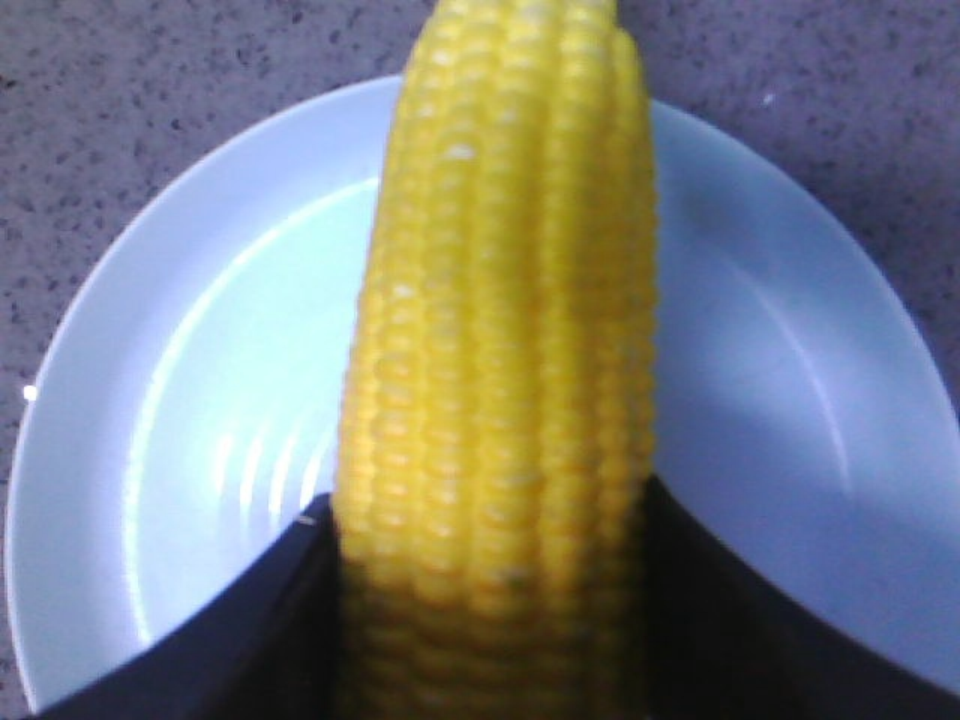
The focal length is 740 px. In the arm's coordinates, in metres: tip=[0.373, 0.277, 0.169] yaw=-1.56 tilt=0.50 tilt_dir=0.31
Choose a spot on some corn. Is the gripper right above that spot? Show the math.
Corn: at (498, 420)
Where the gripper would land: (494, 545)
Gap right in the image ≈ 0.005 m
Gap up in the image ≈ 0.019 m
Image right, in the arm's axes = (cos(yaw), sin(yaw)) = (cos(-1.56), sin(-1.56)) = (0.011, -1.000)
Image up, in the arm's axes = (-sin(yaw), cos(yaw)) = (1.000, 0.011)
Move = gap right × image right + gap up × image up = 0.005 × (0.011, -1.000) + 0.019 × (1.000, 0.011) = (0.019, -0.005) m
New position = tip + move = (0.373, 0.277) + (0.019, -0.005) = (0.392, 0.272) m
Distance to move = √(0.019² + (-0.005)²) = 0.01965 m
Lined up (within 0.02 m)? 0.01965 < 0.02, so yes
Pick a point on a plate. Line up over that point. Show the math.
Plate: at (177, 434)
Where the gripper would land: (494, 545)
Gap right in the image ≈ -0.076 m
Gap up in the image ≈ 0.019 m
Image right, in the arm's axes = (cos(yaw), sin(yaw)) = (cos(-1.56), sin(-1.56)) = (0.011, -1.000)
Image up, in the arm's axes = (-sin(yaw), cos(yaw)) = (1.000, 0.011)
Move = gap right × image right + gap up × image up = -0.076 × (0.011, -1.000) + 0.019 × (1.000, 0.011) = (0.018, 0.076) m
New position = tip + move = (0.373, 0.277) + (0.018, 0.076) = (0.391, 0.353) m
Distance to move = √(0.018² + 0.076²) = 0.078 m
Lined up before the move (within 0.02 m)? 0.078 ≥ 0.02, so no
